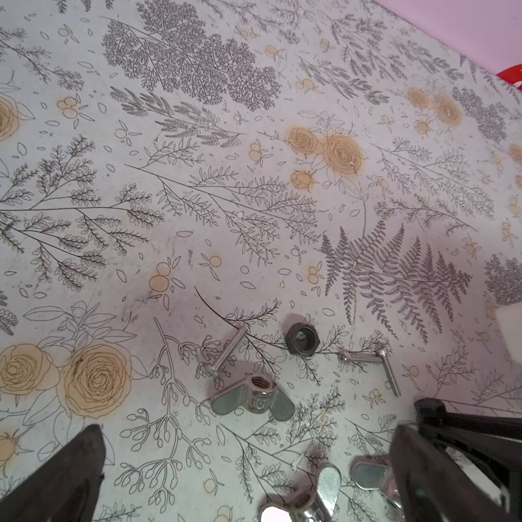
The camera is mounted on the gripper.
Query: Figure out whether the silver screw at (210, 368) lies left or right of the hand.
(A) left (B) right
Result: A
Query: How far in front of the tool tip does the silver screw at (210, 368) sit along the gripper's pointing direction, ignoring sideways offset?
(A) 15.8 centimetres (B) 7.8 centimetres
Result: B
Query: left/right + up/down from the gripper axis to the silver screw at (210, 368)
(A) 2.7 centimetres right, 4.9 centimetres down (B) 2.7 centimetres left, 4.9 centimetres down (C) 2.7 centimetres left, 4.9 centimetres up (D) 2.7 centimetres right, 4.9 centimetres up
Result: B
